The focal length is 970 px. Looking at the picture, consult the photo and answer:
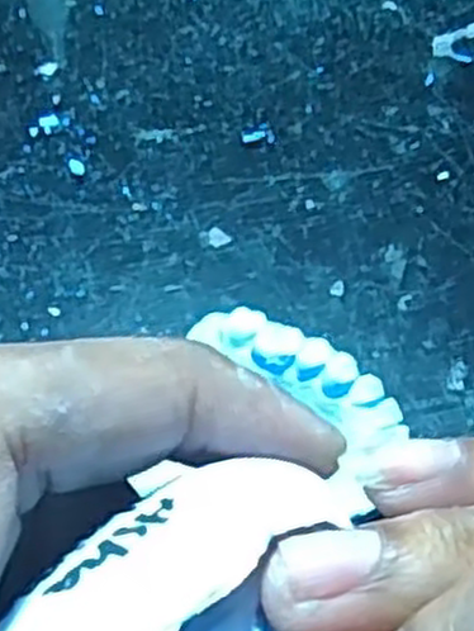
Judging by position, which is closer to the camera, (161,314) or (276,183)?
(161,314)

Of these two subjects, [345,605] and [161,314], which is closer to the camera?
[345,605]

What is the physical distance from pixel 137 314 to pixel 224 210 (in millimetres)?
43

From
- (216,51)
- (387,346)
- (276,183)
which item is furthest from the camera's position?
(216,51)

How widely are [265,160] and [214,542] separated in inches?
7.71

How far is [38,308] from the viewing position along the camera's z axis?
262 millimetres

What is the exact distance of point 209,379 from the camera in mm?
119

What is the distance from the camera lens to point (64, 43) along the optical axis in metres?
0.32

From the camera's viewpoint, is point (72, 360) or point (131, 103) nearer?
point (72, 360)

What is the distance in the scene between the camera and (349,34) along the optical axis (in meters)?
0.32

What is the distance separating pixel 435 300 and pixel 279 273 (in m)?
0.04

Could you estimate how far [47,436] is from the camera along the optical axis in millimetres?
107

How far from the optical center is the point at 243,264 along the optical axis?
0.27 m

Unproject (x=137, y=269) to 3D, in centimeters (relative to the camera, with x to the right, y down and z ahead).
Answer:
(-2.7, -1.3, 26.9)

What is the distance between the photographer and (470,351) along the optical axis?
25.3cm

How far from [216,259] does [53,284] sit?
0.145 feet

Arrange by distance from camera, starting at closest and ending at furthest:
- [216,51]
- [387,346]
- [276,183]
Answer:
[387,346]
[276,183]
[216,51]

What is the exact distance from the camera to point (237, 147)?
294 mm

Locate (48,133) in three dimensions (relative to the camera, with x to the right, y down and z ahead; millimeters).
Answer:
(-55, -54, 295)

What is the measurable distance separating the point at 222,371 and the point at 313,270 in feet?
0.49

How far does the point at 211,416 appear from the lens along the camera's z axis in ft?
0.39

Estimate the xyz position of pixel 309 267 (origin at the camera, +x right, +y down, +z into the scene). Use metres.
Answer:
(0.020, -0.013, 0.268)

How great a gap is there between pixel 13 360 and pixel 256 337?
0.12 meters
